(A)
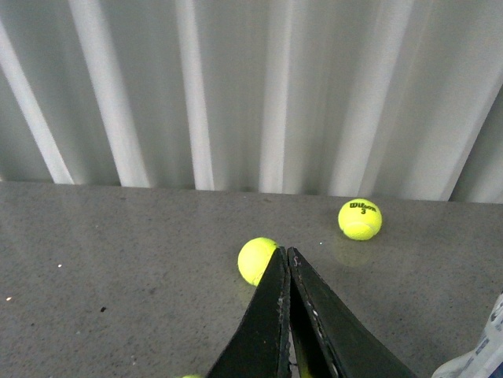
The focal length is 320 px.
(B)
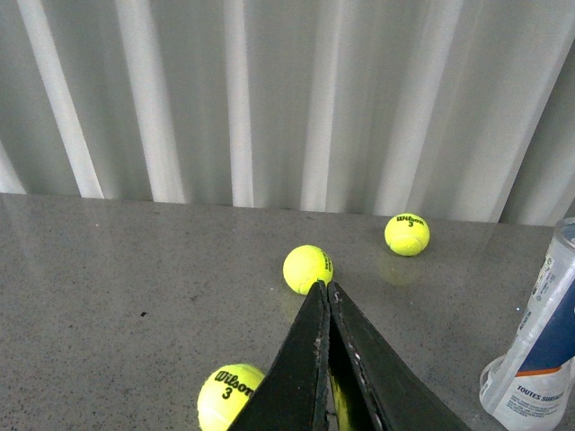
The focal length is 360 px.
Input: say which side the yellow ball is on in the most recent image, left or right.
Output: Right.
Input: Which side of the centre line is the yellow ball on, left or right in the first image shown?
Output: Right.
